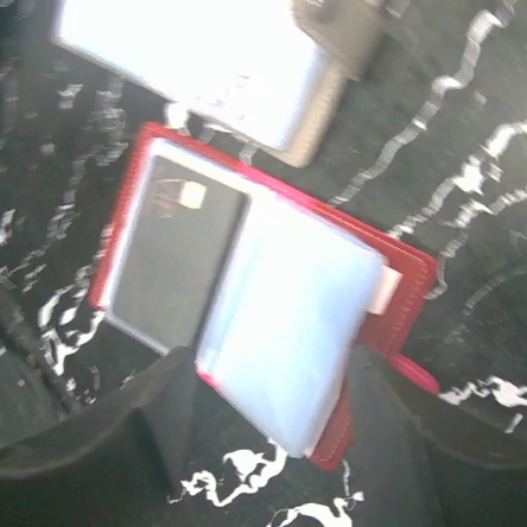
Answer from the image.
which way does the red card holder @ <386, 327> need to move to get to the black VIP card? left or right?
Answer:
Left.
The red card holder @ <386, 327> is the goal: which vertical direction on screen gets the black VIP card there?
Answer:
Down.
